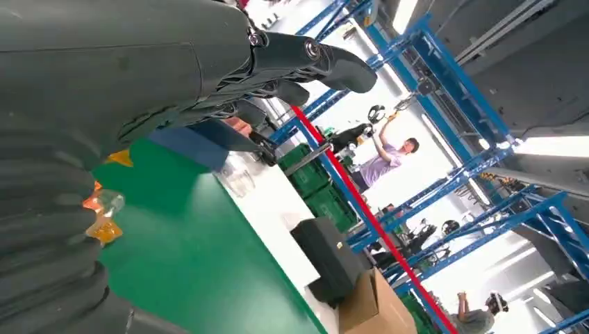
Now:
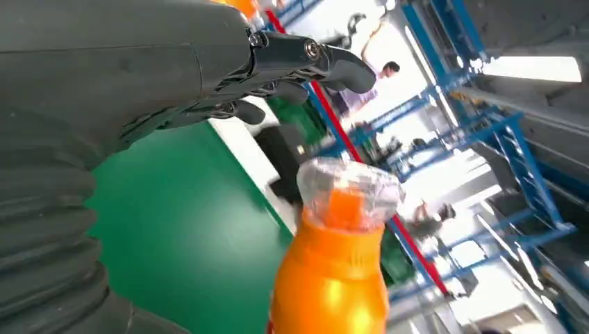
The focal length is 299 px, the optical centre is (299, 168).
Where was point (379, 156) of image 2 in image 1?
[411, 241]
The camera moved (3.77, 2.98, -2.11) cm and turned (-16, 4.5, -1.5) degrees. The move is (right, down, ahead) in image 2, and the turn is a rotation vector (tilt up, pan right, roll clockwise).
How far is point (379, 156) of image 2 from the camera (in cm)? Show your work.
Match in image 1: (411, 241)
Lens distortion: small
With the camera's turn undone = (411, 241) rotated by (16, -4.5, 1.5) degrees = (381, 158)
Disparity in x = 381 − 379 = 2 px, too small to triangulate
Depth ≈ 339.9 cm
